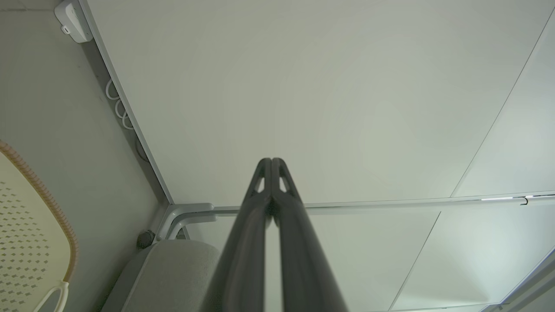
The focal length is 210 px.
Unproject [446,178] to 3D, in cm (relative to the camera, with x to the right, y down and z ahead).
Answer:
(66.2, 11.6, 80.4)

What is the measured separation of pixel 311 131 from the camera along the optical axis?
0.690m

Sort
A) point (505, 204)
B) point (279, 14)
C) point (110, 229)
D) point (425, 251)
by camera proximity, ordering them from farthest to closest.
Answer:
point (425, 251)
point (505, 204)
point (110, 229)
point (279, 14)

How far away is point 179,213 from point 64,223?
1.861 feet

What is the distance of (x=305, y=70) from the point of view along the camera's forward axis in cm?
58.3

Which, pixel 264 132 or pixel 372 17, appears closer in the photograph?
pixel 372 17

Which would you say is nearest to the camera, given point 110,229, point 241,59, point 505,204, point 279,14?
point 279,14

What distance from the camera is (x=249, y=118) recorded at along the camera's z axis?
664 mm

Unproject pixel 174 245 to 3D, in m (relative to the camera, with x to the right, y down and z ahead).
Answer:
(-0.320, 0.308, 0.666)

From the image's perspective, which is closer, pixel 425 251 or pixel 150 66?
pixel 150 66

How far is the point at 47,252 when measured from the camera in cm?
35.0

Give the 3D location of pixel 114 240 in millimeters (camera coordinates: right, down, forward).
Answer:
(-501, 288, 648)

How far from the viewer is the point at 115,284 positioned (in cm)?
58.5

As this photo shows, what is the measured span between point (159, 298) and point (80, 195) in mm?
338

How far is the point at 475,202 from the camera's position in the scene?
85.0cm

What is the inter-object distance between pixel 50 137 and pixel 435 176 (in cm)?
118.6

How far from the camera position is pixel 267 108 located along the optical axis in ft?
2.117

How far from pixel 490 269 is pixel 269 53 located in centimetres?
170.5

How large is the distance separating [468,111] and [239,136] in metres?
0.730

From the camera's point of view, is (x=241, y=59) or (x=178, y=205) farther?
(x=178, y=205)

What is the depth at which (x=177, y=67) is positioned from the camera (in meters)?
0.576

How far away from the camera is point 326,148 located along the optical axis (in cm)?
72.7

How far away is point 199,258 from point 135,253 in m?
0.291
